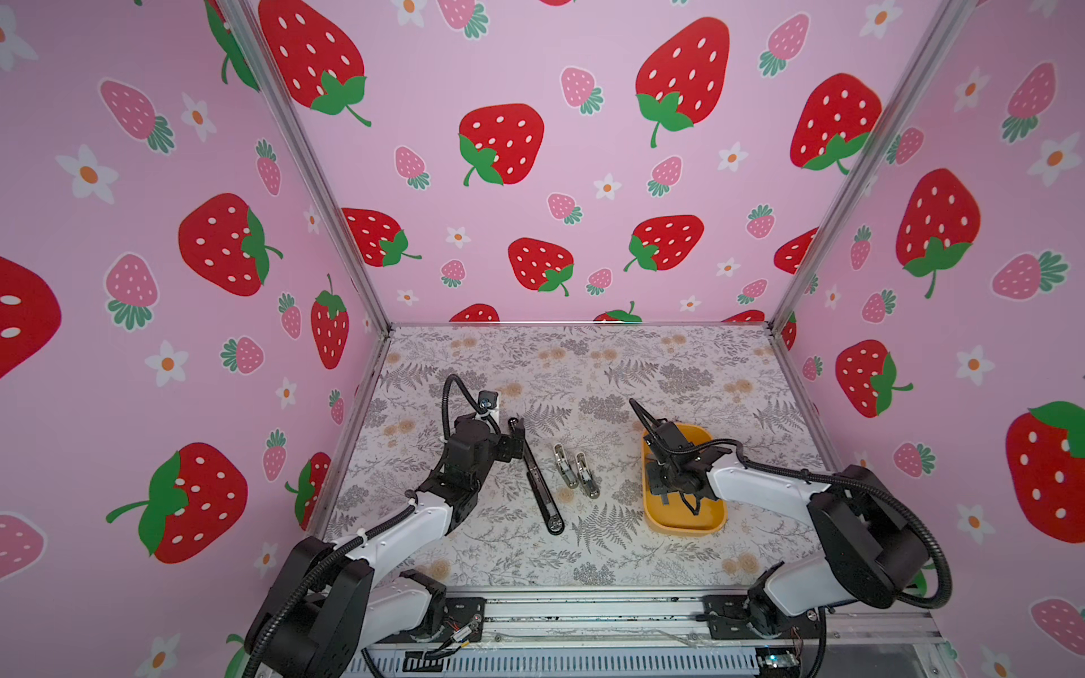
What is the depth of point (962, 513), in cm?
69.1
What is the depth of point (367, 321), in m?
1.20
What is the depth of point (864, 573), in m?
0.45
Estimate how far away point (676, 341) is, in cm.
120.3
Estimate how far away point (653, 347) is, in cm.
119.3
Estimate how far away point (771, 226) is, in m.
1.04
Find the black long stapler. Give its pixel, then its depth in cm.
(555, 525), 85.1 cm
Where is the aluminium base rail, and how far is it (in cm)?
(650, 634), 74.3 cm
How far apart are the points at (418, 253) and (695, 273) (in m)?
0.75
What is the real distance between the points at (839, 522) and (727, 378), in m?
0.69
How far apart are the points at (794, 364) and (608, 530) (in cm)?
76.3
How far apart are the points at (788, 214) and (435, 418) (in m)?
1.00
